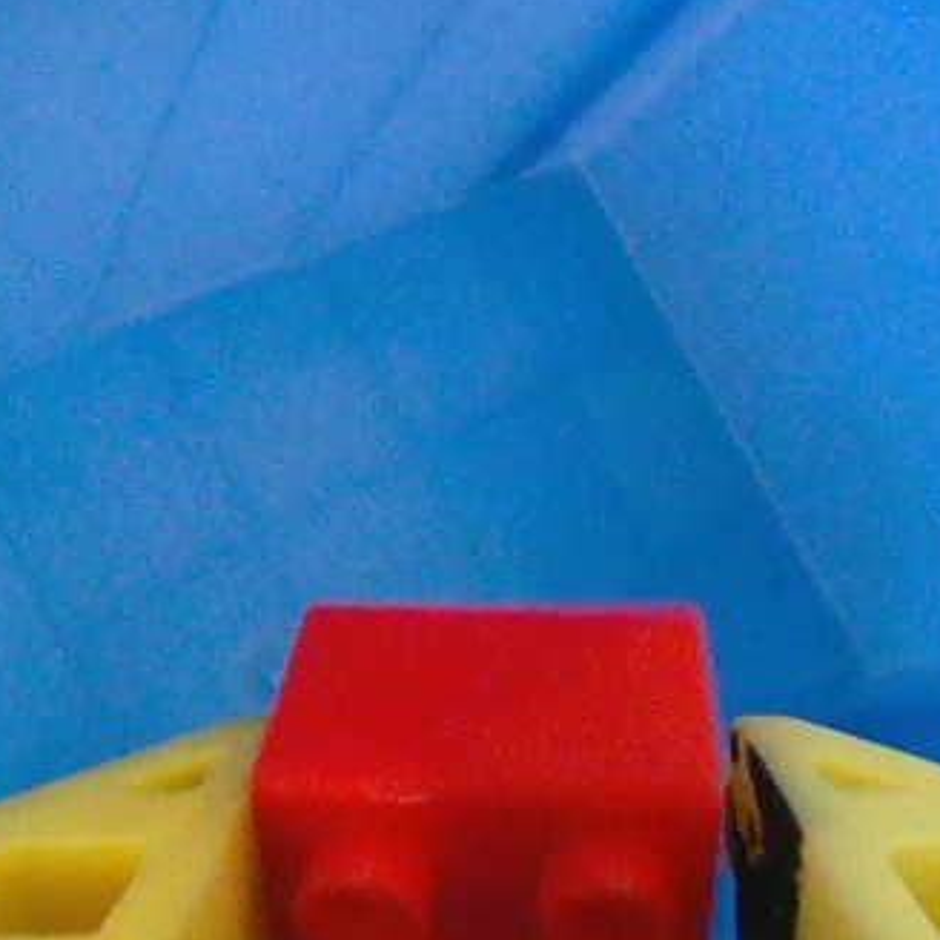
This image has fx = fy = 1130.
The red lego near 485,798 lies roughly 2 cm from the fingertips.
